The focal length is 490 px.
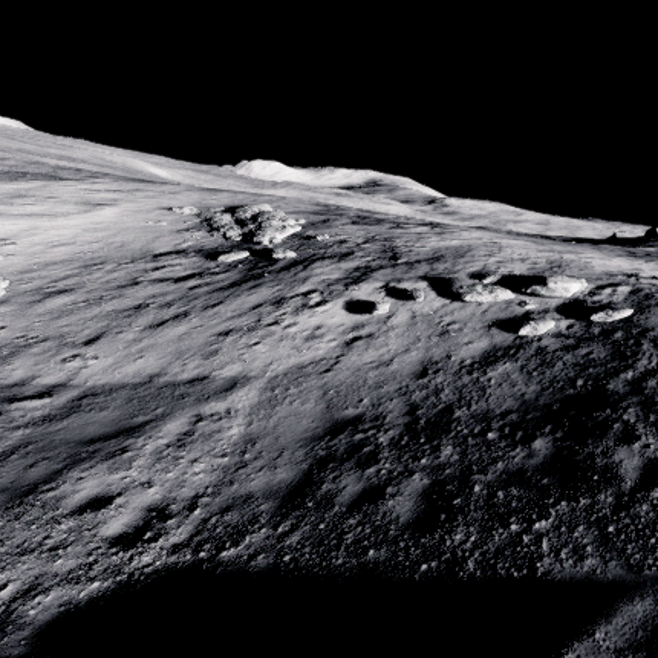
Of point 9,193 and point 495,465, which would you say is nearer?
point 495,465

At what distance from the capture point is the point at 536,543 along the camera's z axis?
20.0 ft

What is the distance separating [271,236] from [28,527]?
13661 millimetres

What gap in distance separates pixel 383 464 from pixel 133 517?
3.88 metres

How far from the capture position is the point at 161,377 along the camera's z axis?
39.5 ft

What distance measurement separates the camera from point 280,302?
564 inches

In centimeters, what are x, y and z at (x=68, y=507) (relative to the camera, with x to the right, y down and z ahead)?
(-393, 272, 799)

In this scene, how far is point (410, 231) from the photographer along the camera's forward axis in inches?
863

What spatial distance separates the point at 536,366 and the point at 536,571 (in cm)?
521

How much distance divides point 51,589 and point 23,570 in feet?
1.93

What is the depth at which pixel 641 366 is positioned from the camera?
9412mm

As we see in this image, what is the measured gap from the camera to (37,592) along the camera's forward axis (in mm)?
6677

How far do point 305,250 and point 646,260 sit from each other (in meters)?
17.6

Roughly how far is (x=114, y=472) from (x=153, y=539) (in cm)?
180

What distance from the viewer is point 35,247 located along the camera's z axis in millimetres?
20154

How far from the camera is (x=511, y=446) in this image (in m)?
7.90

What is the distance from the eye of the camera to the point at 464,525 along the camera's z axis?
660 centimetres

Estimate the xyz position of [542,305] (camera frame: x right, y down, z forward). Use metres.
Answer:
(5.85, -0.65, 12.78)

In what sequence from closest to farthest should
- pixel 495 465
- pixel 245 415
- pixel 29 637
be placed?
1. pixel 29 637
2. pixel 495 465
3. pixel 245 415

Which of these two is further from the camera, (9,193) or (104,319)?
(9,193)

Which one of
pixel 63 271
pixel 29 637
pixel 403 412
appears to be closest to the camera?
pixel 29 637

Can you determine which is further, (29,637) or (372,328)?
(372,328)

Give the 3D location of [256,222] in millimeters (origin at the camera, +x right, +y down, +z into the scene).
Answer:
(-3007, -4570, 21478)
